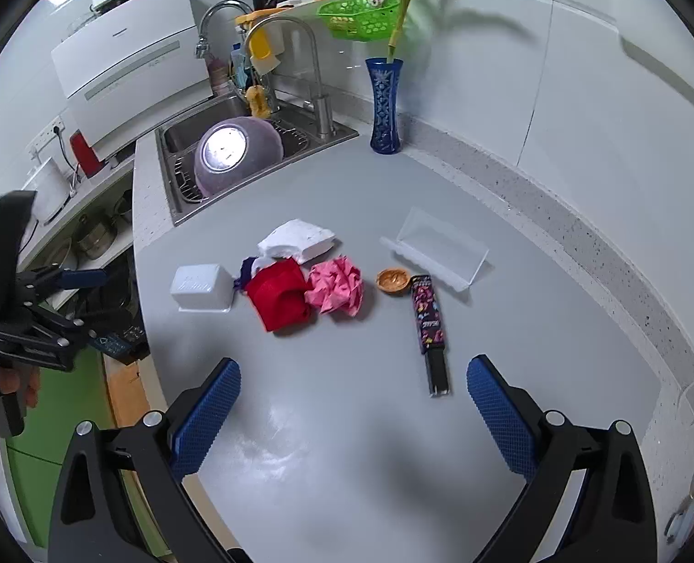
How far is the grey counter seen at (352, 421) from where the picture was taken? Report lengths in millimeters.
235
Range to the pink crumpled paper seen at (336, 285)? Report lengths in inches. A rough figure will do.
11
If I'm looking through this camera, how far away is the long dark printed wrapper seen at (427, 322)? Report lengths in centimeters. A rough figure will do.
26
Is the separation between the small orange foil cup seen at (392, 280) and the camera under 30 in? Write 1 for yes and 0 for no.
1
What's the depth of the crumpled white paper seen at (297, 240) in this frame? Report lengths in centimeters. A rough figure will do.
32
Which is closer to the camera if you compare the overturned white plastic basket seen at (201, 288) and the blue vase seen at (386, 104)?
overturned white plastic basket
